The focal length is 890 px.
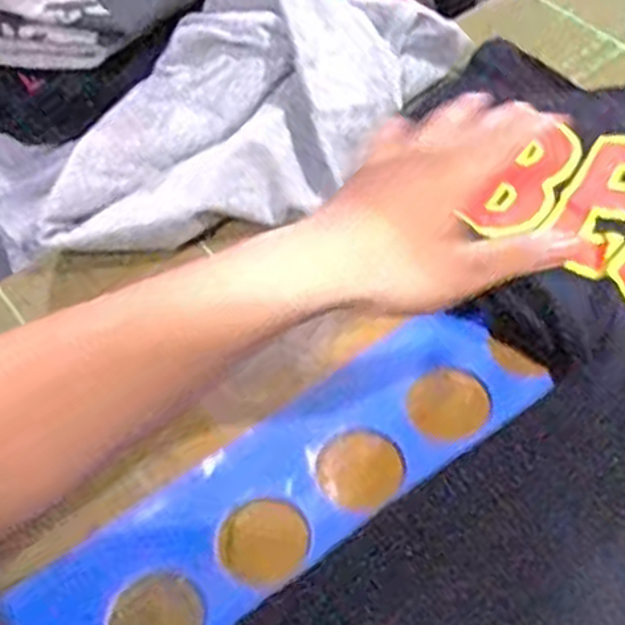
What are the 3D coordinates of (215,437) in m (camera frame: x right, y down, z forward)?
(-0.046, 0.060, 0.430)

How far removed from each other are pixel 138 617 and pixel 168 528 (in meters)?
0.04

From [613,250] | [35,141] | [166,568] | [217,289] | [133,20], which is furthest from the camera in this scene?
[35,141]

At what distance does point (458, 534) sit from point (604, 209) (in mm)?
198

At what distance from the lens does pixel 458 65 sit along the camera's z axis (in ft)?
1.80

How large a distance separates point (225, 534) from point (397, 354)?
0.12m

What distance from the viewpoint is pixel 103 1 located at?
1.638 feet

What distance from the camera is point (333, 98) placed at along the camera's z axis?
1.566 ft

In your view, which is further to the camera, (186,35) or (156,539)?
(186,35)

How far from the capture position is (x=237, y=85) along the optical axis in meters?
0.51

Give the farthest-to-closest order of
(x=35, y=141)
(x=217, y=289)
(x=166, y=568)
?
(x=35, y=141), (x=166, y=568), (x=217, y=289)

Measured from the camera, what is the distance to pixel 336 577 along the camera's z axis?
0.37m

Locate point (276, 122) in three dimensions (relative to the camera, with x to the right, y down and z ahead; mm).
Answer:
(-20, -104, 492)

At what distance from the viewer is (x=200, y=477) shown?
0.41m

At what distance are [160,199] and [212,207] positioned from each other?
34 mm

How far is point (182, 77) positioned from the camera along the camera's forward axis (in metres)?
0.51

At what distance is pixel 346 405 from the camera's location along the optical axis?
42.4 cm

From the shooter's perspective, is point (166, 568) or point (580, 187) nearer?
point (166, 568)

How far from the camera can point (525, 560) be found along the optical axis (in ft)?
1.20

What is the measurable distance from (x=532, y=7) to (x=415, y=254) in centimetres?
31.3

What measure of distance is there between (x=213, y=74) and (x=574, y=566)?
324 millimetres

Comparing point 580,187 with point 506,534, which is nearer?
point 506,534

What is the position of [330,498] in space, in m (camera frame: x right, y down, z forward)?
(0.008, 0.084, 0.406)
